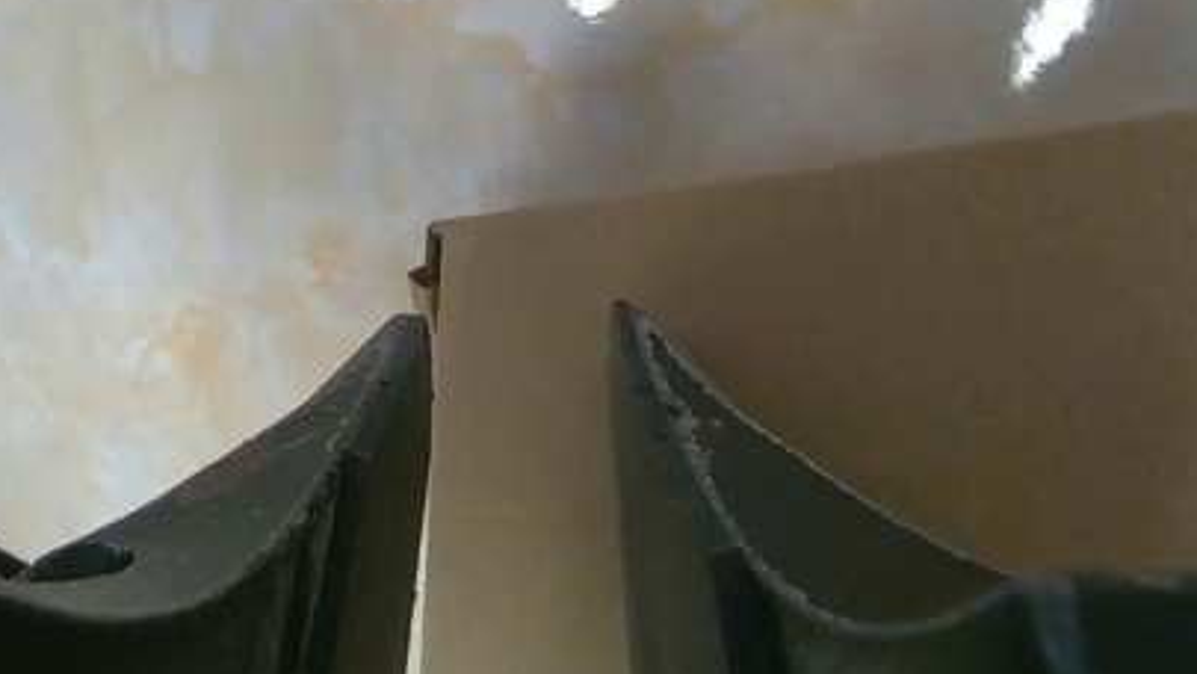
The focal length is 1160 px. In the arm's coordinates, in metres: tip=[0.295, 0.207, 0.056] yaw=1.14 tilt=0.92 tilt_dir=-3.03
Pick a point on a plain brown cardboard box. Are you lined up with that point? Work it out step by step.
Plain brown cardboard box: pixel (1151, 344)
Spot straight below the gripper: (607, 303)
Gap right in the picture ≈ 0.071 m
Gap up in the picture ≈ 0.005 m (measured in the arm's xy plane; from this camera angle, the point appears below the landing spot)
Picture right, in the arm's axes = (cos(yaw), sin(yaw)) = (cos(1.14), sin(1.14)) = (0.418, 0.909)
Picture up, in the arm's axes = (-sin(yaw), cos(yaw)) = (-0.909, 0.418)
Move = gap right * picture right + gap up * picture up = 0.071 * (0.418, 0.909) + 0.005 * (-0.909, 0.418) = (0.025, 0.067) m
New position = tip + move = (0.295, 0.207) + (0.025, 0.067) = (0.320, 0.274) m
Length of the move = sqrt(0.025^2 + 0.067^2) = 0.072 m
Lined up (within 0.02 m)? 0.072 >= 0.02, so no
